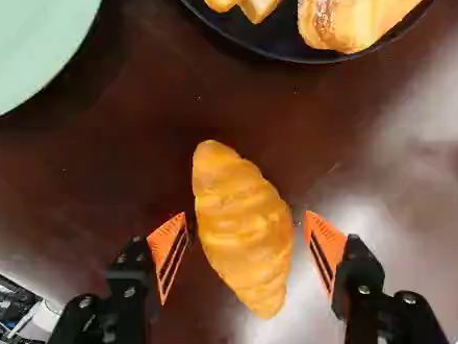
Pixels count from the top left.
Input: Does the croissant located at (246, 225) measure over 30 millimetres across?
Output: Yes.
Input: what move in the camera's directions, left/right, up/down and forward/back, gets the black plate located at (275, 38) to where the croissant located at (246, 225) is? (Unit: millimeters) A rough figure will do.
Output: left by 21 / down by 129 / back by 15
